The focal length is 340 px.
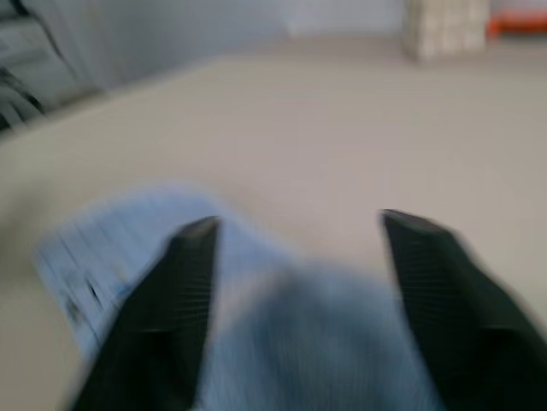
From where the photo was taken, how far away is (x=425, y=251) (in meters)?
0.08

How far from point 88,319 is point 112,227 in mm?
71

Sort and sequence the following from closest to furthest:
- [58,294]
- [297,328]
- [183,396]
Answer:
[183,396] < [297,328] < [58,294]

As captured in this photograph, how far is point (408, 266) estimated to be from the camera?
0.08 metres

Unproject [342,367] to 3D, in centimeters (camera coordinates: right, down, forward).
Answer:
(2.4, 5.5, 11.4)

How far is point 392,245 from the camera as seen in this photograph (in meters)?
0.09

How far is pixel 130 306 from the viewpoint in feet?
0.22

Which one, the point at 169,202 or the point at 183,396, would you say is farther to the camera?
the point at 169,202

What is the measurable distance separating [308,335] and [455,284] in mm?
71

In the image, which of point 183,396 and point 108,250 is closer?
point 183,396

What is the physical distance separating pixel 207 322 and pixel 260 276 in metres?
0.08

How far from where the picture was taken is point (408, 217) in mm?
94

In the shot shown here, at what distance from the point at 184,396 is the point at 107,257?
0.15 metres

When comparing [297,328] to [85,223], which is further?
[85,223]

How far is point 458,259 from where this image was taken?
7.2cm

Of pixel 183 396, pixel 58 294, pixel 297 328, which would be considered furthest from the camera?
pixel 58 294

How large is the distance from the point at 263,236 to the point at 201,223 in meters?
0.09

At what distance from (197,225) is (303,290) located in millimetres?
69

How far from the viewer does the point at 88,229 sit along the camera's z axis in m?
0.23

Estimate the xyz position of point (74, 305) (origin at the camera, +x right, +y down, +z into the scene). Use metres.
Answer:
(-0.101, 0.052, 0.173)

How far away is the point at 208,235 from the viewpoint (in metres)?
0.09

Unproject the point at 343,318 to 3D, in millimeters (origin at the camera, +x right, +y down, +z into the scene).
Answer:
(28, 43, 129)

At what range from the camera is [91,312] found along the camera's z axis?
0.17 m
